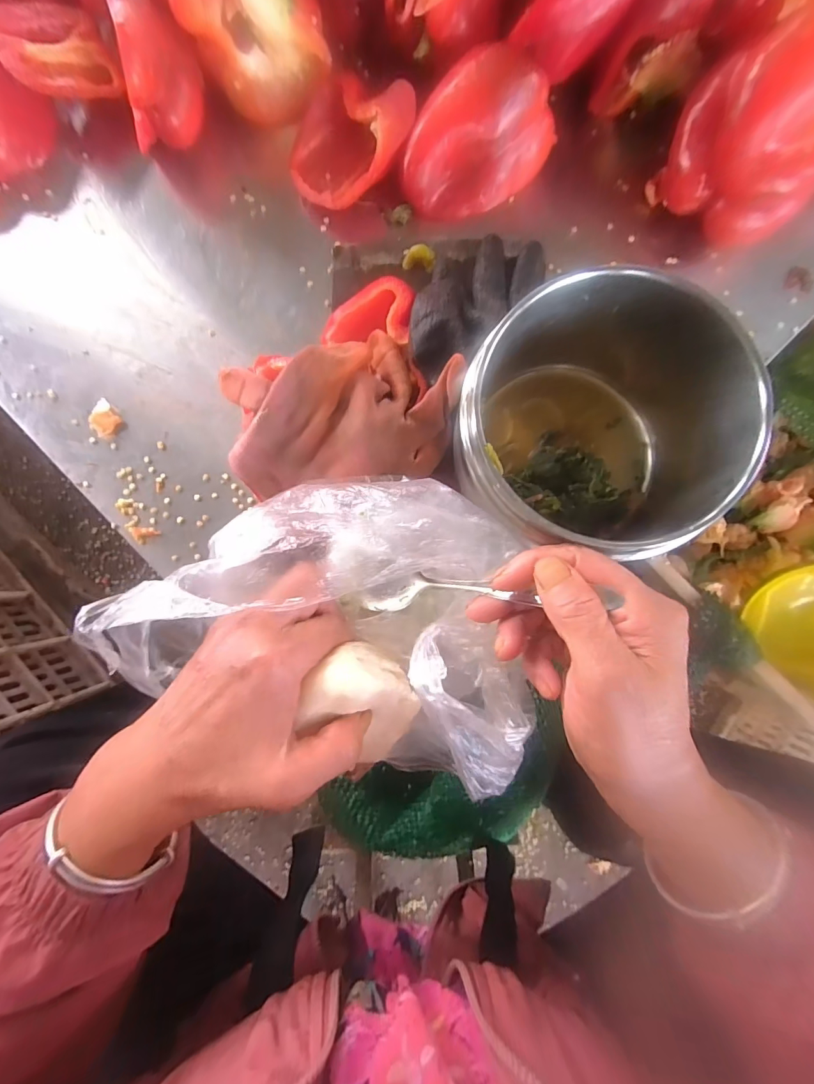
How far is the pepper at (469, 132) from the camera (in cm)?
33.5
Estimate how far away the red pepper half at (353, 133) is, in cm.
34.7
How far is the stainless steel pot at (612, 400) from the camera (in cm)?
26.6
